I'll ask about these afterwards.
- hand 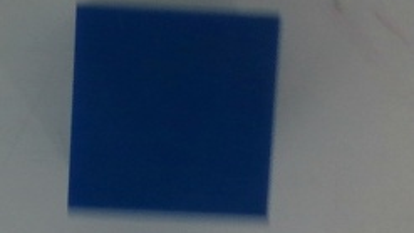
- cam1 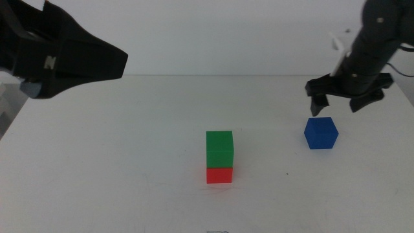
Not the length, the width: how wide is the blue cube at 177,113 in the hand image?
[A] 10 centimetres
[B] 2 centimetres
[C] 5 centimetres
[C] 5 centimetres
